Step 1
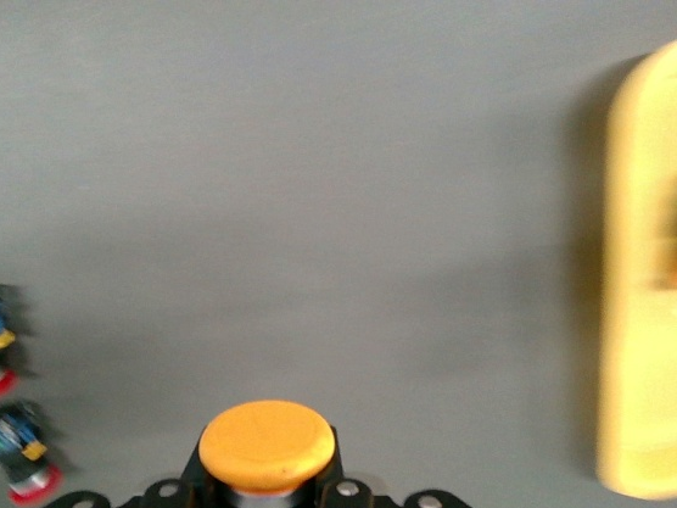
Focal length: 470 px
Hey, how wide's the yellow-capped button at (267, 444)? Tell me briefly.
I'd put it at 4 cm.
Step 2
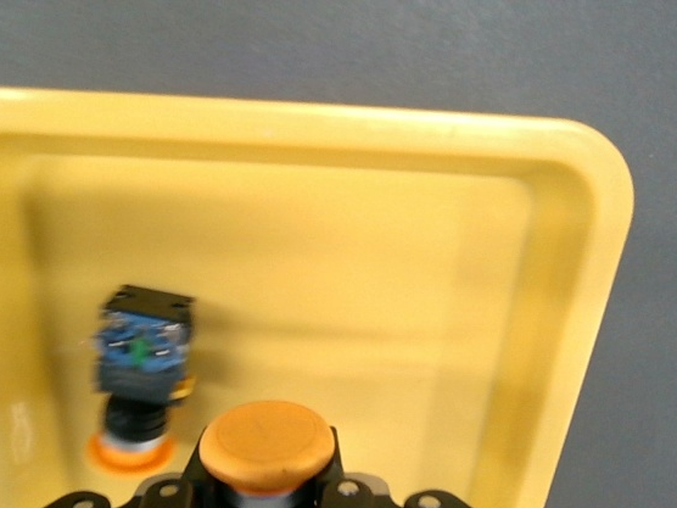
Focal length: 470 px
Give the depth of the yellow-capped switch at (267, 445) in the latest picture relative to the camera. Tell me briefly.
Somewhere near 13 cm.
